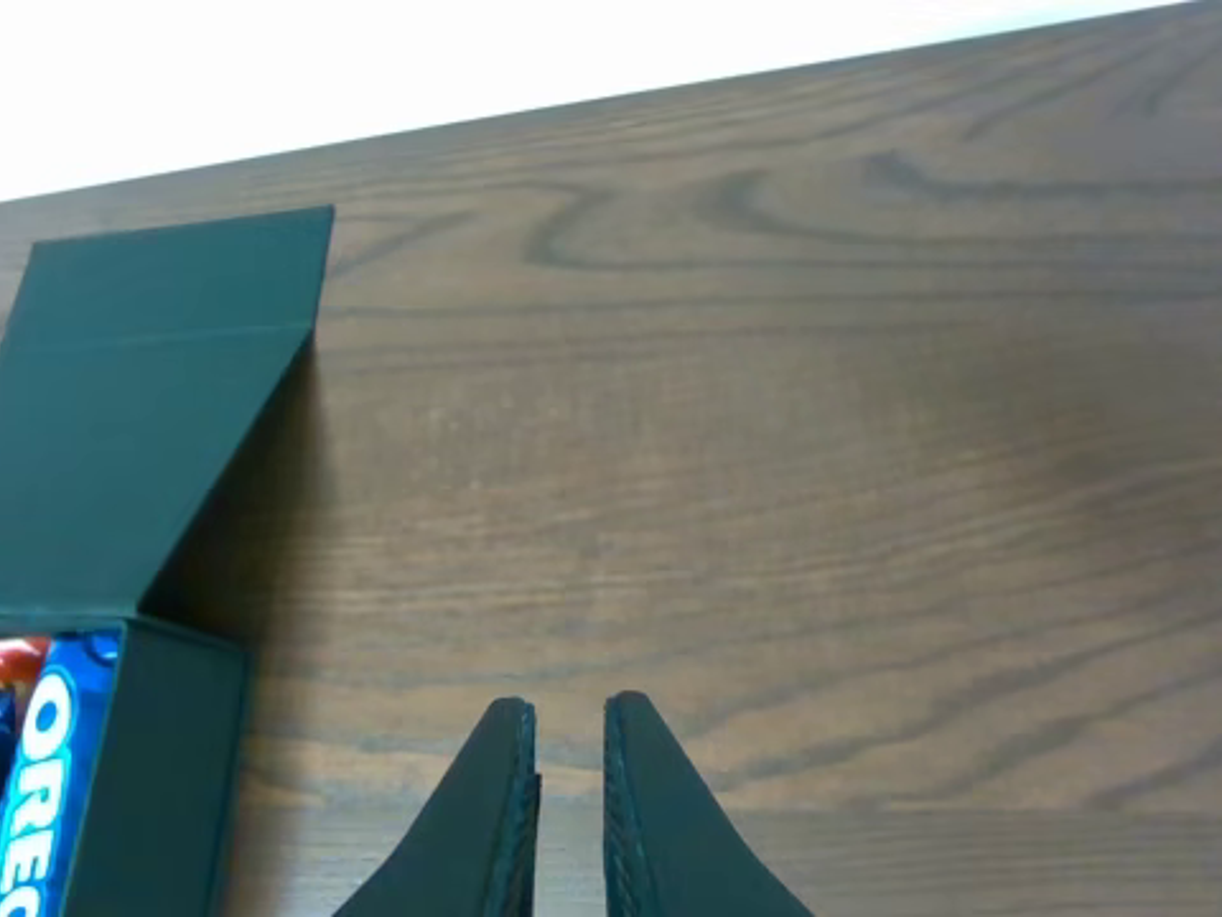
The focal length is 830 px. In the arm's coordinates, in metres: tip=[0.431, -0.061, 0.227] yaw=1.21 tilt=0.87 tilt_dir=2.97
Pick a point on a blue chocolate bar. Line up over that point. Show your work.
Blue chocolate bar: pixel (31, 839)
Spot straight below the gripper: (702, 804)
Error right in the image ≈ -0.221 m
Error up in the image ≈ -0.013 m
Image right, in the arm's axes = (cos(yaw), sin(yaw)) = (cos(1.21), sin(1.21)) = (0.353, 0.936)
Image up, in the arm's axes = (-sin(yaw), cos(yaw)) = (-0.936, 0.353)
Move = error right × image right + error up × image up = -0.221 × (0.353, 0.936) + (-0.013) × (-0.936, 0.353) = (-0.066, -0.211) m
Target = tip + move = (0.431, -0.061) + (-0.066, -0.211) = (0.365, -0.272) m
Length of the move = √((-0.066)² + (-0.211)²) = 0.221 m
Lined up already (within 0.02 m)? 0.221 ≥ 0.02, so no
